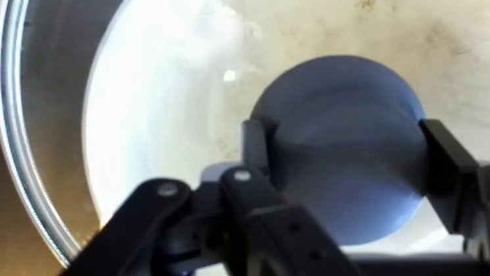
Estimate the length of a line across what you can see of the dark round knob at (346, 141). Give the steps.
Real span ≈ 6.0 cm
Endpoints: (276, 80), (419, 204)
Span in pixels = √((419 − 276)² + (204 − 80)²) = 189 px
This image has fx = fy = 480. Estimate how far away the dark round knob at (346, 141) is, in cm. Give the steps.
Depth = focal length × real span / span in pixels = 480 × 6.0 / 189 = 15.2 cm
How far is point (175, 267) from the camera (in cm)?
11.5
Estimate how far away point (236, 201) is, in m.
0.113
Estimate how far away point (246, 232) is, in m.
0.103
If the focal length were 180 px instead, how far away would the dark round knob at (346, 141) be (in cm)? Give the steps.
Depth = focal length × real span / span in pixels = 180 × 6.0 / 189 = 5.7 cm
